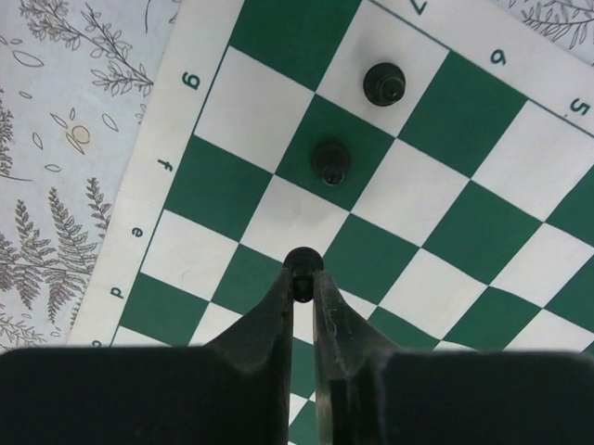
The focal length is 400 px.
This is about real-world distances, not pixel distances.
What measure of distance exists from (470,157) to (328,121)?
6.0cm

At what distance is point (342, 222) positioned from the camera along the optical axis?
0.178 metres

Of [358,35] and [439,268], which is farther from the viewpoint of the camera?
[439,268]

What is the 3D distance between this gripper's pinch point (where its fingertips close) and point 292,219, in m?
0.037

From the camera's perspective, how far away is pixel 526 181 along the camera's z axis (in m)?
0.166

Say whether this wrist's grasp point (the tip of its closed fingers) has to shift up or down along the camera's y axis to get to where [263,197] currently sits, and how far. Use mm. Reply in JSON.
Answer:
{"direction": "up", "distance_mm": 31}

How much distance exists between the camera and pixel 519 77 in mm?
149

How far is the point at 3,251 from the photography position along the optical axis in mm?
194

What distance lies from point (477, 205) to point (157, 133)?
0.138 meters

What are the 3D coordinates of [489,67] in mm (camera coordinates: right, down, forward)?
(72, -58, 148)

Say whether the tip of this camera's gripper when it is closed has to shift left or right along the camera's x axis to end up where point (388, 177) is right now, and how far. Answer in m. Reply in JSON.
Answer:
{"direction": "right", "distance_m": 0.035}

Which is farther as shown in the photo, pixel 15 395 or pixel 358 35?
pixel 358 35

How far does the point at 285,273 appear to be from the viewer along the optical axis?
135mm

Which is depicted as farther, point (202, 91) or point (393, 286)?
point (393, 286)

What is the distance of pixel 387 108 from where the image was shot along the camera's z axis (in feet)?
0.514

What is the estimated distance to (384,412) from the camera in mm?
30

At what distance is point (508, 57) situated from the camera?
0.481 ft

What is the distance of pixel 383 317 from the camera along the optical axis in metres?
0.199

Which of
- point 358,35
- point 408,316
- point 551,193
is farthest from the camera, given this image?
point 408,316

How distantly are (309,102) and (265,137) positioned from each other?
0.074 feet

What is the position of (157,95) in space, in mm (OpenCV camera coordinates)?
(-55, -50, 158)

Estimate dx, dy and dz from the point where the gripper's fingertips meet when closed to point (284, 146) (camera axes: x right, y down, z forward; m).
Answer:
(-0.008, -0.051, 0.016)

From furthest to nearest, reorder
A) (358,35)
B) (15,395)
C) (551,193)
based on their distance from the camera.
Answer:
(551,193) > (358,35) > (15,395)

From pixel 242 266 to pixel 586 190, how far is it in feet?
0.506

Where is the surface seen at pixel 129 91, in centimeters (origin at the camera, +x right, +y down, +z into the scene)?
(-6.6, -5.2, 15.9)

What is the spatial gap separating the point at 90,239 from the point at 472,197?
174 mm

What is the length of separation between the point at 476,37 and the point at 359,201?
7.6cm
